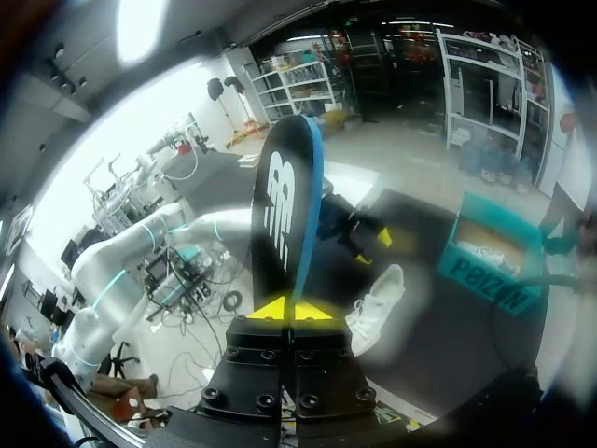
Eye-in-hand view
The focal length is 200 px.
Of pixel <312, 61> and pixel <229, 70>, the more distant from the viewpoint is pixel <229, 70>.
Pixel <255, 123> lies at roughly fifteen feet from the camera.
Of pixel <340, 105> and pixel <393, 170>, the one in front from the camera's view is pixel <393, 170>.
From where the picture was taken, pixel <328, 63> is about eight feet away.
